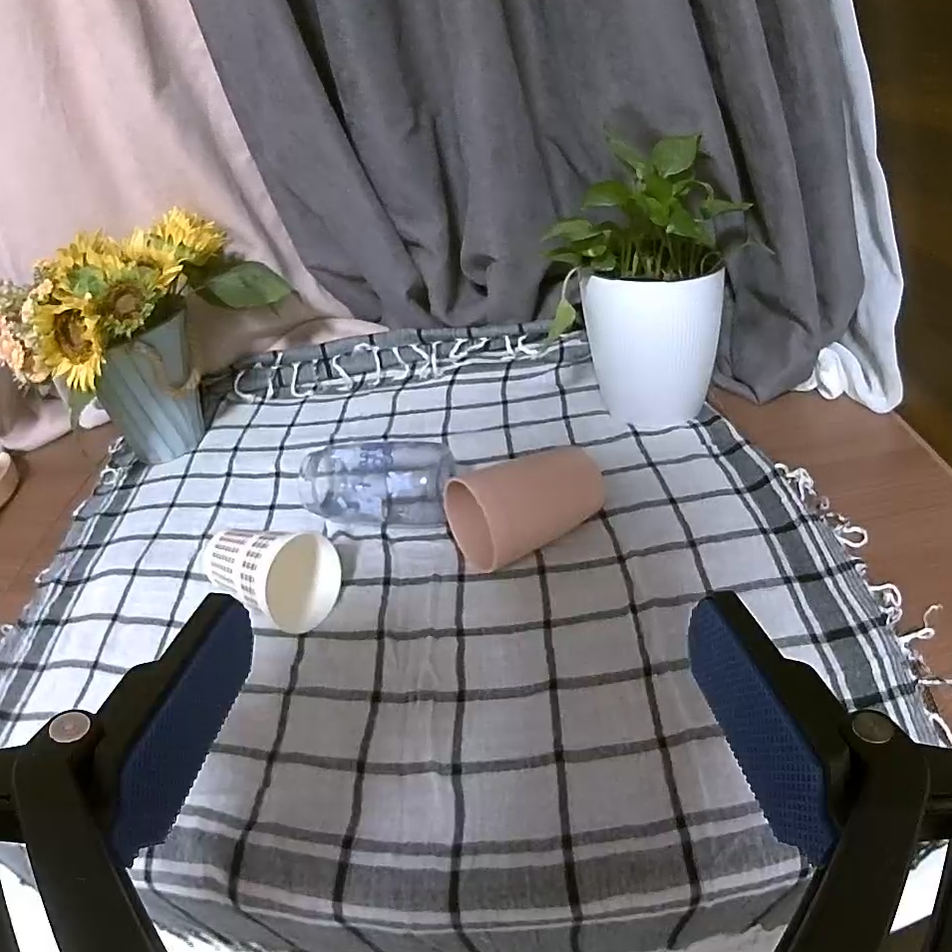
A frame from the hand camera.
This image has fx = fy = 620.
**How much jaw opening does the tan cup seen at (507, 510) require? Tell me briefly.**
Maybe 0.066 m.

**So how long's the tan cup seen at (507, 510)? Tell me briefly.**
About 0.121 m.

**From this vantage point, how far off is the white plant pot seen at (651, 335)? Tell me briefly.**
Estimated at 0.525 m.

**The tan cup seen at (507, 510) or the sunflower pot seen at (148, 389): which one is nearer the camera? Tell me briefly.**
Should be the tan cup.

